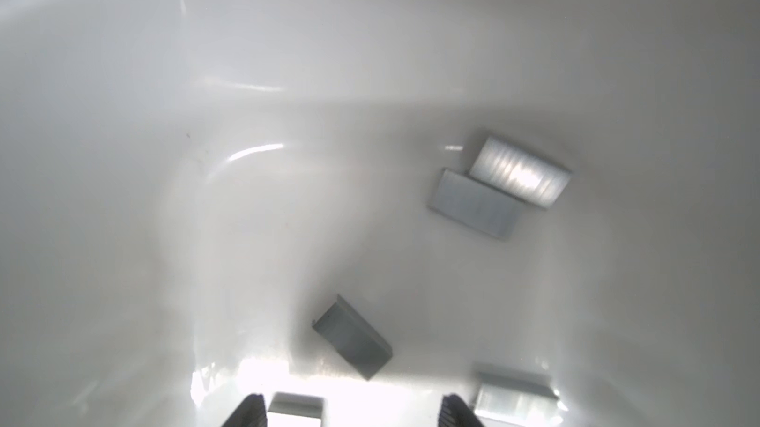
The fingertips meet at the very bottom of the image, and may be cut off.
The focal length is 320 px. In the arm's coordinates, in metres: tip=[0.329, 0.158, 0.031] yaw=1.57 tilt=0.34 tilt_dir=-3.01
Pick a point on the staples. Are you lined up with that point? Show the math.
Staples: pixel (354, 337)
Where the gripper would land: (352, 374)
Error right in the image ≈ 0.001 m
Error up in the image ≈ 0.014 m
Image right, in the arm's axes = (cos(yaw), sin(yaw)) = (cos(1.57), sin(1.57)) = (0.001, 1.000)
Image up, in the arm's axes = (-sin(yaw), cos(yaw)) = (-1.000, 0.001)
Move = error right × image right + error up × image up = 0.001 × (0.001, 1.000) + 0.014 × (-1.000, 0.001) = (-0.014, 0.001) m
Goal = tip + move = (0.329, 0.158) + (-0.014, 0.001) = (0.315, 0.159) m
Distance to move = √((-0.014)² + 0.001²) = 0.014 m
Lined up (within 0.02 m)? 0.014 < 0.02, so yes
